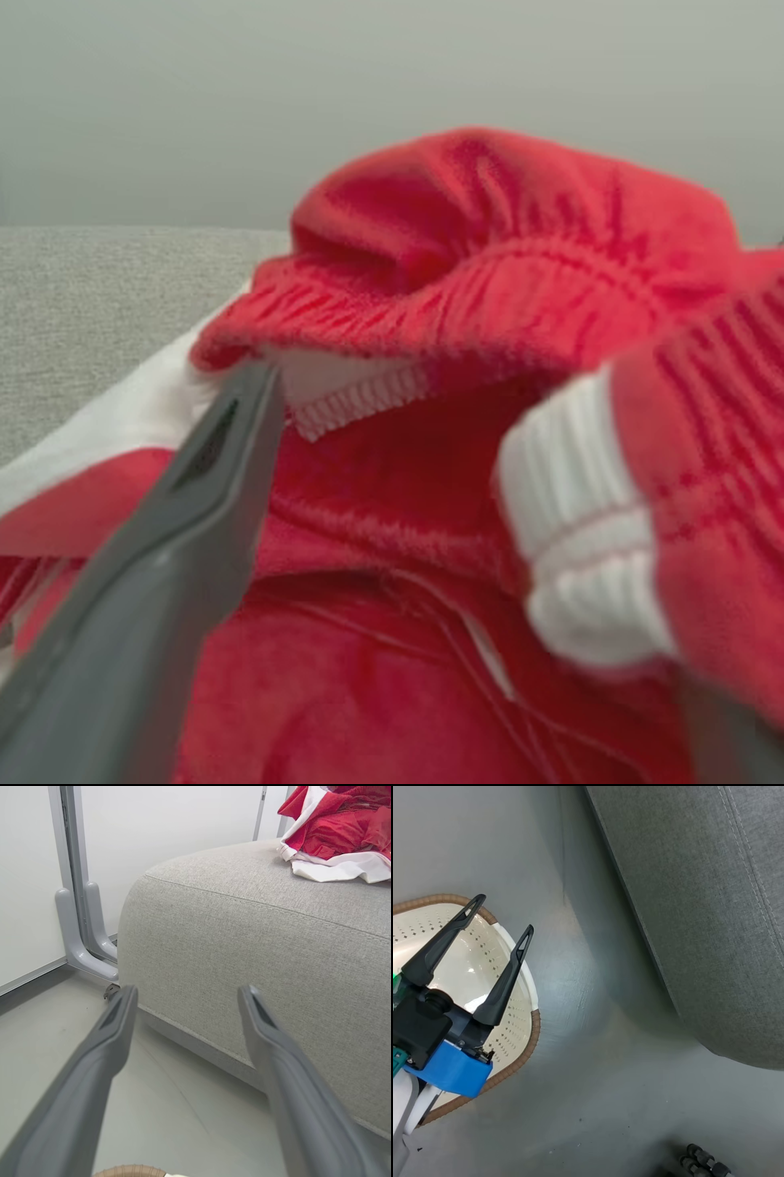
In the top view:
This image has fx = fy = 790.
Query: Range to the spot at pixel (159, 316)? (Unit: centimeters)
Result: roughly 28.3cm
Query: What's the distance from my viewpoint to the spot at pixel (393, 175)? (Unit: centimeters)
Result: roughly 11.0cm
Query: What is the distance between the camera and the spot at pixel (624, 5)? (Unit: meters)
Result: roughly 0.661m
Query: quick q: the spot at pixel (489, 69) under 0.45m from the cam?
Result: no
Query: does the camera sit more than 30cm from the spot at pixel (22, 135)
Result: yes
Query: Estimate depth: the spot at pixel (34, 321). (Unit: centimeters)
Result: roughly 26.5cm
